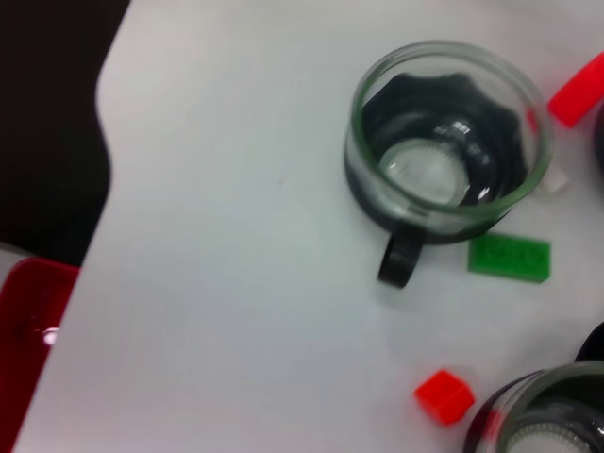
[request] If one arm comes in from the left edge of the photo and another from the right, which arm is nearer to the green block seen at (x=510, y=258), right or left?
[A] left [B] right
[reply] [B] right
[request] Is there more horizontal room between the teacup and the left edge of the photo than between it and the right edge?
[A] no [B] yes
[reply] [B] yes
